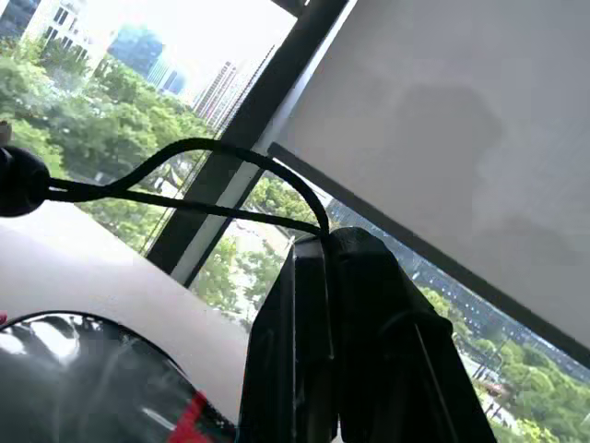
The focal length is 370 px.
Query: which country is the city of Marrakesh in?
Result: Marrakesh is in Morocco.
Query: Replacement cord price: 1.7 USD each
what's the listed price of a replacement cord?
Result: 1.7 USD each
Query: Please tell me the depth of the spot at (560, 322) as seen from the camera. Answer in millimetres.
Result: 580
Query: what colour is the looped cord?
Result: The looped cord is black.
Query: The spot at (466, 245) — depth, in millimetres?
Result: 589
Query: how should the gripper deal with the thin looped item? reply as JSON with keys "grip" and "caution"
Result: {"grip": "pinch the cord gently between the fingertips", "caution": "move slowly so the loop doesn't snag or slip out"}
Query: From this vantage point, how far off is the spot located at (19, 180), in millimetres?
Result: 86
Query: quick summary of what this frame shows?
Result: A tilted view of a dark gripper with a looped cord at its tip, next to a shiny dark rounded object with a red patch, in front of windows with a partly lowered blind, green trees and city buildings outside.
